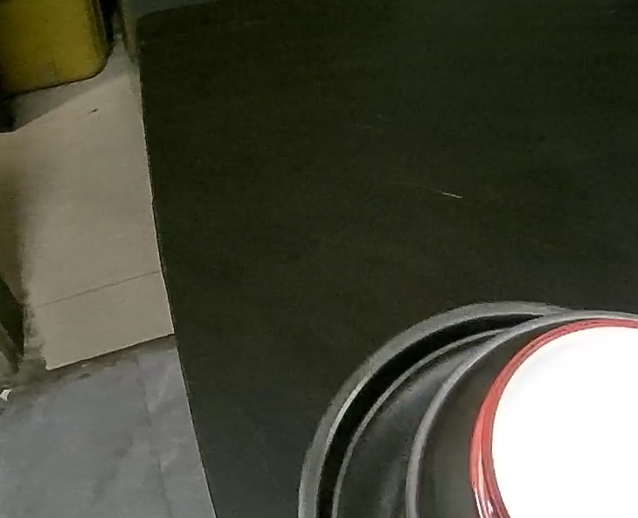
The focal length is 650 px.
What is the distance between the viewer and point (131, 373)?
1.125 metres

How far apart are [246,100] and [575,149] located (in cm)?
19.0

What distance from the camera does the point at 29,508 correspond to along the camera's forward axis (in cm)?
96.5

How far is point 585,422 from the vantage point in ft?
0.501

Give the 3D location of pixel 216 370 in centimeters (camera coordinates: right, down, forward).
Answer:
(-4.2, 4.4, 26.1)

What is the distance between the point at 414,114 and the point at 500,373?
0.234m

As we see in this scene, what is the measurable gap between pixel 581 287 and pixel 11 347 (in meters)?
1.057

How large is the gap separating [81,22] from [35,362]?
854mm

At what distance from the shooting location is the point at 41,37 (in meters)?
1.473

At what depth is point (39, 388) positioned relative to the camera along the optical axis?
1.108 meters

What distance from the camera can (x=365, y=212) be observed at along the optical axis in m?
0.316

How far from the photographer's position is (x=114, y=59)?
169.1 cm

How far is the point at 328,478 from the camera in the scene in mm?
203

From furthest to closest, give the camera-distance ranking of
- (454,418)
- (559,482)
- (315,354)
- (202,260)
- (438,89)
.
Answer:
(438,89) → (202,260) → (315,354) → (454,418) → (559,482)

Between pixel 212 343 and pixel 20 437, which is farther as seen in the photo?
pixel 20 437

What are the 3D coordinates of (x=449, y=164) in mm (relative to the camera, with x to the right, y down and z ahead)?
(67, -51, 341)

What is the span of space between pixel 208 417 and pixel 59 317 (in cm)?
104.4

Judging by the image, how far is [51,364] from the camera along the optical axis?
3.688ft

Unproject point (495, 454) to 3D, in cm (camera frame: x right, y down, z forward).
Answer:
(4.2, 4.6, 14.7)

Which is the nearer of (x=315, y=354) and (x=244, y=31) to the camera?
(x=315, y=354)

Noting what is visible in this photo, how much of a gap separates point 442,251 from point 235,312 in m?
0.099

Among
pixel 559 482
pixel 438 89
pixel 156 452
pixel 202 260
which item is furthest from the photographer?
pixel 156 452

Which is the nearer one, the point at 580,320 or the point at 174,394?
the point at 580,320
